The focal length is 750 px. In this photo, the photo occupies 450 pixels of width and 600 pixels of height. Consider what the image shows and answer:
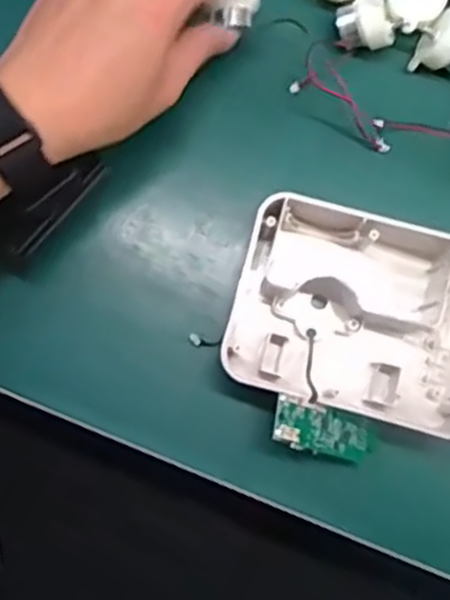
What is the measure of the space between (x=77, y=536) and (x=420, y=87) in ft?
1.139

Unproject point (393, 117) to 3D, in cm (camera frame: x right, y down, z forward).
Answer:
(9.8, -10.6, 43.6)

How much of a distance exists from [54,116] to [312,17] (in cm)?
18.9

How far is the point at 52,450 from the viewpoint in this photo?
1.555ft

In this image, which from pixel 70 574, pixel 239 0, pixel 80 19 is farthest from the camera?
pixel 70 574

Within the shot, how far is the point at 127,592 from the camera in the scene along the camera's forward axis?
494 millimetres

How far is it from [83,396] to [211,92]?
0.608 ft

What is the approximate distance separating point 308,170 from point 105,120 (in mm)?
142

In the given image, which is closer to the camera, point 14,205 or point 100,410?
point 14,205

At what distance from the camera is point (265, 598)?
0.501 metres

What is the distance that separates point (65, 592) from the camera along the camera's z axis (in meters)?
0.483

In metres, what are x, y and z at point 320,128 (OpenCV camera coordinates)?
(0.056, -0.101, 0.437)

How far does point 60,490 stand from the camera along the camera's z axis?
0.480m

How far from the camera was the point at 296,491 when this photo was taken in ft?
1.343

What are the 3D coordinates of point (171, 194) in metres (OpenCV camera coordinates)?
(-0.030, -0.060, 0.423)

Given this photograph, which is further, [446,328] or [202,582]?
[202,582]

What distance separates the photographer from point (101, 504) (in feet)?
1.610

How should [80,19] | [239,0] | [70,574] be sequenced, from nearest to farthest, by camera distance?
[80,19], [239,0], [70,574]

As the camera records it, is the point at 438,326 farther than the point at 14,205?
Yes

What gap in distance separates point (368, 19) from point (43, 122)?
0.194 metres

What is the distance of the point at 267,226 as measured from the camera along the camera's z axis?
0.387 meters

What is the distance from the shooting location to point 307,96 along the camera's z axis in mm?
432

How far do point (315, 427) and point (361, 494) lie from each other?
60 mm
